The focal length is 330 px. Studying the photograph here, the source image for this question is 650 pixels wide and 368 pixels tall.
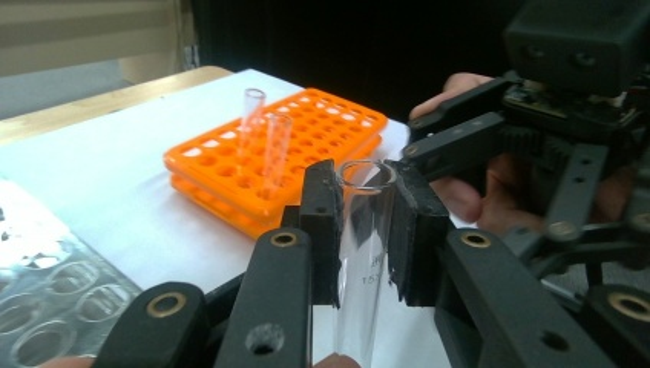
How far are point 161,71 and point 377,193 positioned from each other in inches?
79.51

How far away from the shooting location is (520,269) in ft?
0.206

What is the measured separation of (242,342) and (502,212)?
17.5cm

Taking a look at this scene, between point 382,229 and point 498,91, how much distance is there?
12.2 centimetres

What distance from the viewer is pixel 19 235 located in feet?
0.570

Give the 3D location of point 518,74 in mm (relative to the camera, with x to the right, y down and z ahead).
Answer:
(87, -49, 147)

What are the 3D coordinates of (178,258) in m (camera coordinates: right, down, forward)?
(-0.116, 0.059, 0.265)

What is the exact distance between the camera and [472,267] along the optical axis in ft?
0.208

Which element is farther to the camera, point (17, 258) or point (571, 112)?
point (17, 258)

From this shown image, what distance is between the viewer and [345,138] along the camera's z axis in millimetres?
366

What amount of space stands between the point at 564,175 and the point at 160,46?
1.906 m

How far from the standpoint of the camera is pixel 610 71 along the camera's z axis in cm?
11.6

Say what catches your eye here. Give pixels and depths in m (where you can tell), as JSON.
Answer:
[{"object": "clear glass tube", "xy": [365, 253]}, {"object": "orange rack", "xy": [307, 131], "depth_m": 0.365}]

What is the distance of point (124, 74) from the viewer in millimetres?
2007

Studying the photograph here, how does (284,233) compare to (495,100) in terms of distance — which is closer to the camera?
(284,233)

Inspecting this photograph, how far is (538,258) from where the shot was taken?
12.0cm

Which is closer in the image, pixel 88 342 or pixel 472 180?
pixel 88 342

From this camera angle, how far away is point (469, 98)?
169 mm
